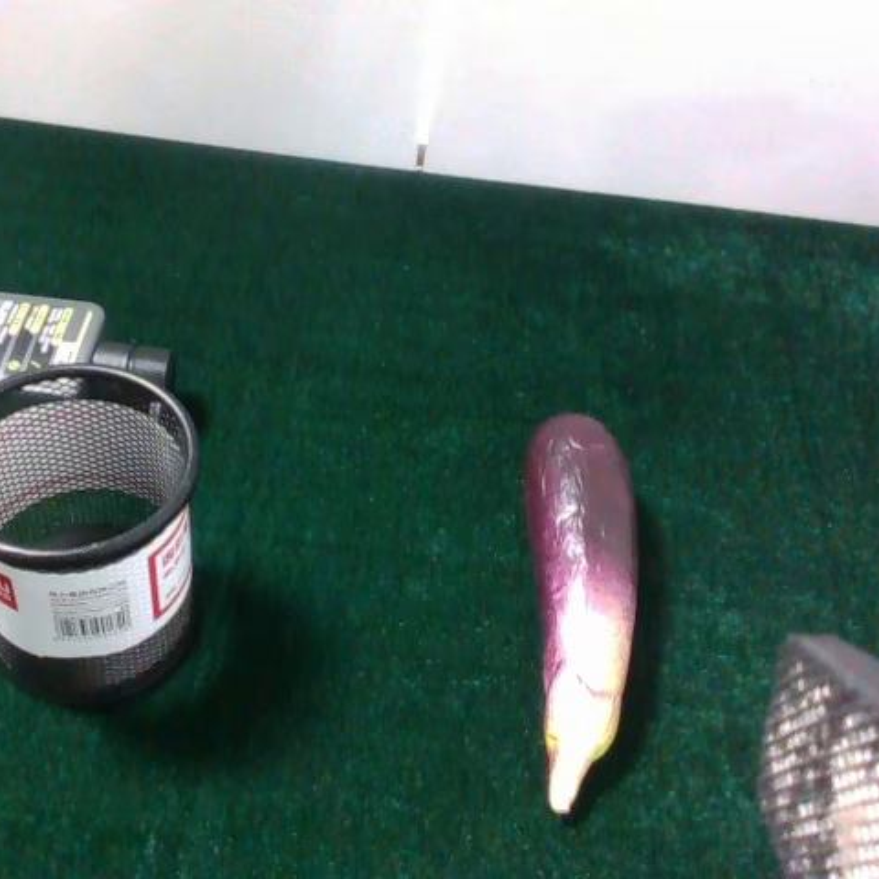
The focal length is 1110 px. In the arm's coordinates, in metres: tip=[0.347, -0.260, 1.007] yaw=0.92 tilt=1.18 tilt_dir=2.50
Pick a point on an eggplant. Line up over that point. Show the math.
Eggplant: pixel (585, 570)
Spot straight below the gripper: below the picture
Gap right in the picture ≈ 0.108 m
Gap up in the picture ≈ 0.202 m
Picture right, in the arm's axes = (cos(yaw), sin(yaw)) = (cos(0.92), sin(0.92)) = (0.606, 0.796)
Picture up, in the arm's axes = (-sin(yaw), cos(yaw)) = (-0.796, 0.606)
Move = gap right * picture right + gap up * picture up = 0.108 * (0.606, 0.796) + 0.202 * (-0.796, 0.606) = (-0.095, 0.208) m
New position = tip + move = (0.347, -0.260) + (-0.095, 0.208) = (0.252, -0.052) m
Length of the move = sqrt((-0.095)^2 + 0.208^2) = 0.229 m
Lined up already (within 0.02 m)? 0.229 >= 0.02, so no
